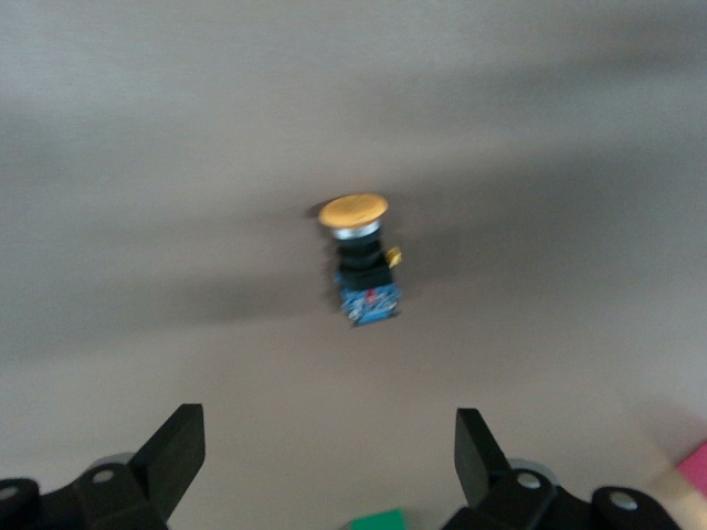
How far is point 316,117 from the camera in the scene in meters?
0.247

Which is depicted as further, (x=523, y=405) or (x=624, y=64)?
(x=523, y=405)

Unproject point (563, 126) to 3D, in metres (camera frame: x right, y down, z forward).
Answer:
(0.132, -0.092, 0.271)

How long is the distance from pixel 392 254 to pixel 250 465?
21.5cm

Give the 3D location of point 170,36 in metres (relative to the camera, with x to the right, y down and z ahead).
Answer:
(-0.096, -0.120, 0.219)

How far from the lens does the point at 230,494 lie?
1.173ft

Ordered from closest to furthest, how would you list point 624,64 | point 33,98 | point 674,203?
1. point 33,98
2. point 624,64
3. point 674,203

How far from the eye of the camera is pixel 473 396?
1.165 feet

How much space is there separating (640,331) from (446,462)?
199mm

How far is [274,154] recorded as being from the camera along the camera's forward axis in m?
0.252

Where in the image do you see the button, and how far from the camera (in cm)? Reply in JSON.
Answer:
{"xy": [358, 258], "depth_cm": 26.1}

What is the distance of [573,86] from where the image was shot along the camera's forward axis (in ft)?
0.859

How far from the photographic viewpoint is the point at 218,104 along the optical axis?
0.774 ft

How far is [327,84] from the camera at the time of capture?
24.1 centimetres

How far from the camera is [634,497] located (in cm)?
9.5

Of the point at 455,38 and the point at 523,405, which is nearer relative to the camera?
the point at 455,38

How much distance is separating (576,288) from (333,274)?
18.8 centimetres

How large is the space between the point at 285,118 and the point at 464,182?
0.119 meters
